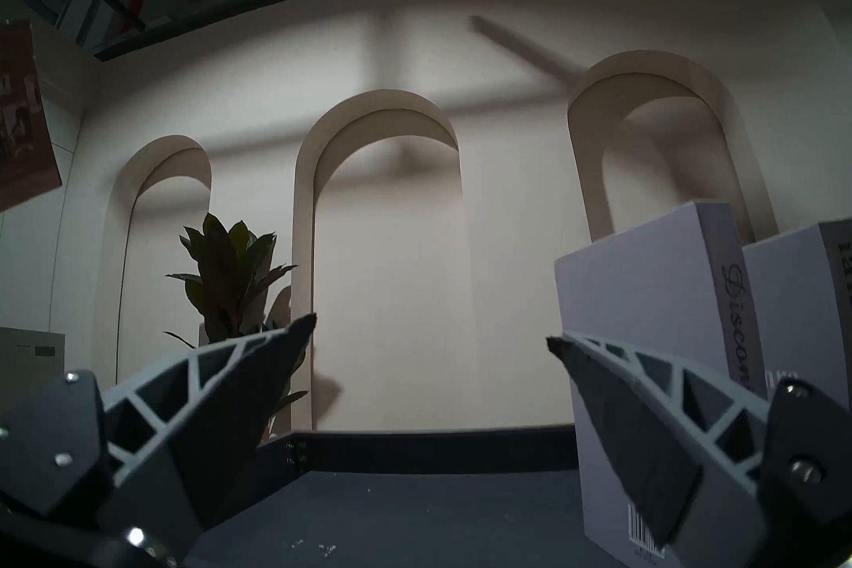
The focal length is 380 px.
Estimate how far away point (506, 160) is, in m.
1.657
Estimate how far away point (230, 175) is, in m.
1.895
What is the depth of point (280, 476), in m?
0.463
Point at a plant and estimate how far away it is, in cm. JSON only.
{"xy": [227, 289], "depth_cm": 146.8}
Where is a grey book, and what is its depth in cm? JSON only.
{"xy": [665, 284], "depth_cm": 22.0}
